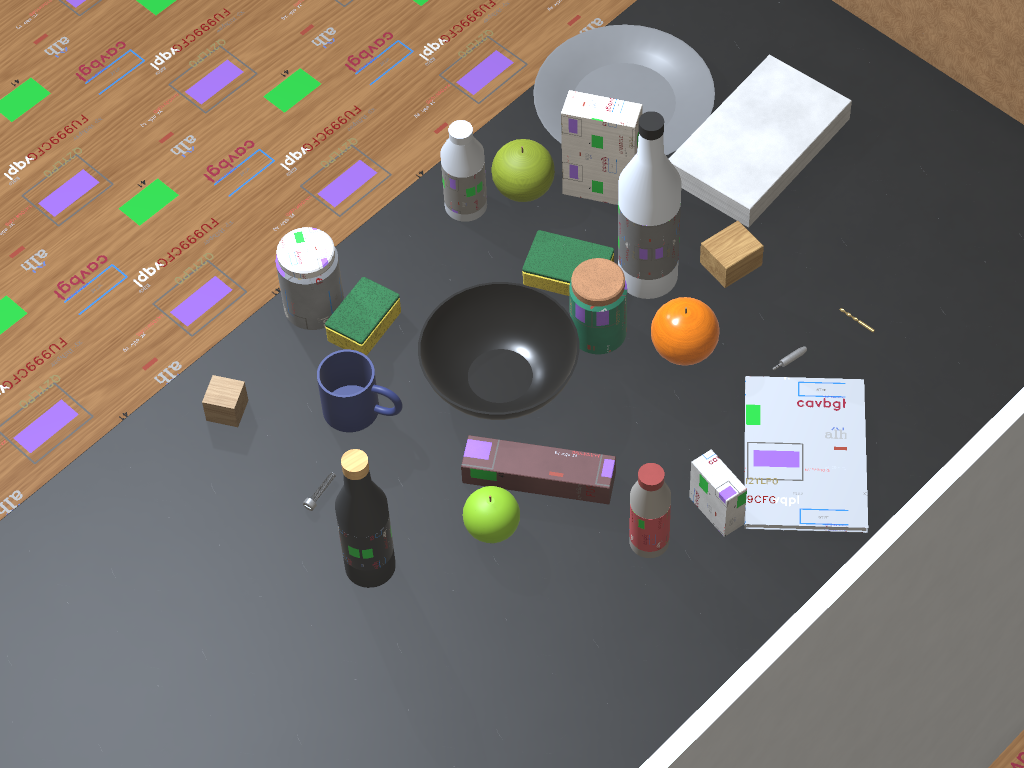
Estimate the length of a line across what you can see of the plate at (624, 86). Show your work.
Actual size ≈ 23.8 cm
Edge pixels: (536, 77), (714, 96)
Size in the image = √((714 − 536)² + (96 − 77)²) = 179 px
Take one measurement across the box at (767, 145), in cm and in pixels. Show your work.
Actual size ≈ 14.0 cm
Edge pixels: (722, 103), (798, 173)
Size in the image = √((798 − 722)² + (173 − 103)²) = 103 px
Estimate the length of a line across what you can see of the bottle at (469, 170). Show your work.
Actual size ≈ 5.3 cm
Edge pixels: (442, 172), (484, 169)
Size in the image = √((484 − 442)² + (172 − 169)²) = 42 px
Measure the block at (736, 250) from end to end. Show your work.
Actual size ≈ 7.1 cm
Edge pixels: (707, 269), (755, 239)
Size in the image = √((755 − 707)² + (269 − 239)²) = 57 px
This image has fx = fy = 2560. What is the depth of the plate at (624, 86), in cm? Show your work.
Distance = focal length × actual size ÷ size in the image = 2560 × 23.8 ÷ 179 = 340.4 cm
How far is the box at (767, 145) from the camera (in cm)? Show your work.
Distance = focal length × actual size ÷ size in the image = 2560 × 14.0 ÷ 103 = 348.0 cm
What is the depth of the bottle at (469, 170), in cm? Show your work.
Distance = focal length × actual size ÷ size in the image = 2560 × 5.3 ÷ 42 = 323.0 cm
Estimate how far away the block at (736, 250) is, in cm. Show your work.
Distance = focal length × actual size ÷ size in the image = 2560 × 7.1 ÷ 57 = 318.9 cm
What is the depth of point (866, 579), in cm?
260.2
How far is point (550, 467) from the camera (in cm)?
304.4
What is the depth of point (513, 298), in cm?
317.5
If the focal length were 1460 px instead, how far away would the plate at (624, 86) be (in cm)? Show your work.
Distance = focal length × actual size ÷ size in the image = 1460 × 23.8 ÷ 179 = 194.1 cm
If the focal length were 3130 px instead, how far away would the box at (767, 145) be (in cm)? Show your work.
Distance = focal length × actual size ÷ size in the image = 3130 × 14.0 ÷ 103 = 425.4 cm
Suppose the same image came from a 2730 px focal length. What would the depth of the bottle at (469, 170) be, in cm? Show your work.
Distance = focal length × actual size ÷ size in the image = 2730 × 5.3 ÷ 42 = 344.5 cm
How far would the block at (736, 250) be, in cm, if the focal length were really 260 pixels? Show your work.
Distance = focal length × actual size ÷ size in the image = 260 × 7.1 ÷ 57 = 32.4 cm
